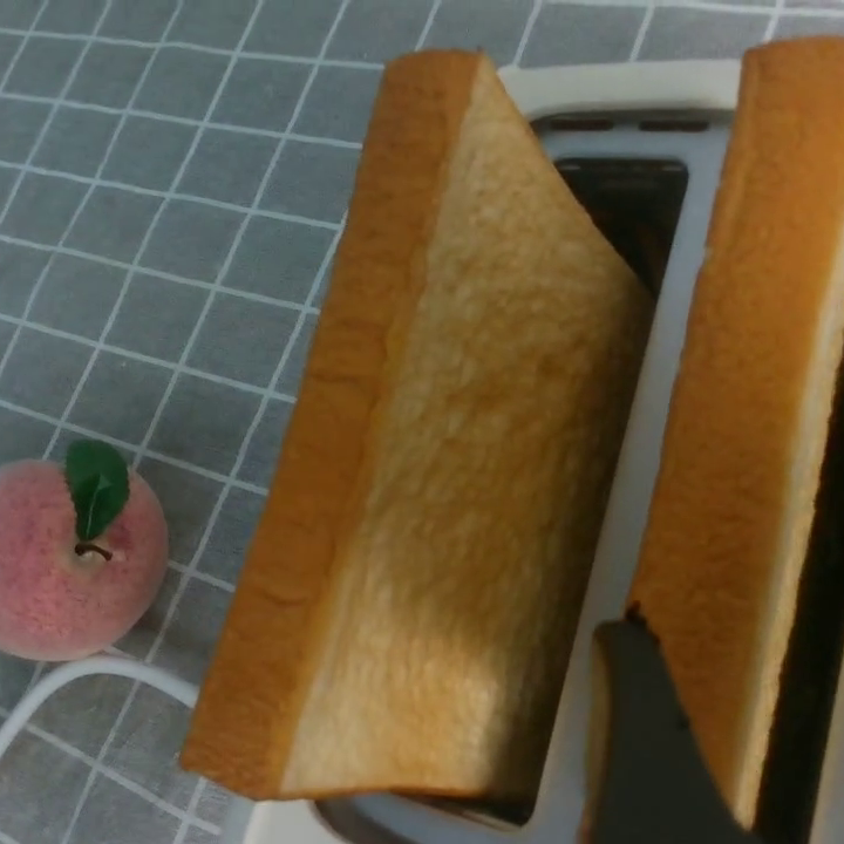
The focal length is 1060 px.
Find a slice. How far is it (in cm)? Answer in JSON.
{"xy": [383, 681], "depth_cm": 14.0}
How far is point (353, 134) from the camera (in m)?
0.47
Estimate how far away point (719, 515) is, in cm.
13.3
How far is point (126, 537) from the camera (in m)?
0.39
